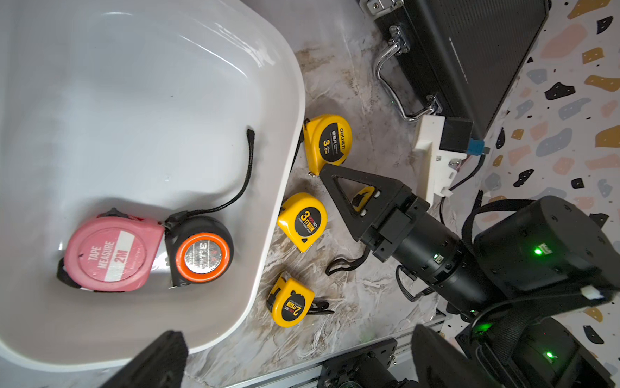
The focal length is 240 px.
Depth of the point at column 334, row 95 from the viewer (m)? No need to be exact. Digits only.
0.28
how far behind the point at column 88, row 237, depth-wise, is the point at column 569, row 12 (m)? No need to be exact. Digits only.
0.35
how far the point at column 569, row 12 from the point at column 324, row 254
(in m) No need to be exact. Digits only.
0.67
